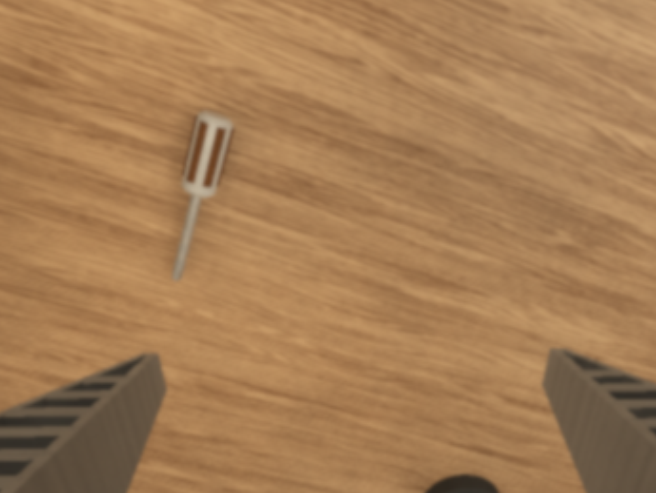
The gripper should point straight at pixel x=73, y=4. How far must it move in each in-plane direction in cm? left by 18.6 / up by 9.8
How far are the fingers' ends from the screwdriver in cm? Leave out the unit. 25.4
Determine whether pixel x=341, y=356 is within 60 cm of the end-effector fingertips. Yes
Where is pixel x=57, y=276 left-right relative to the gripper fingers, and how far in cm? left by 25.0
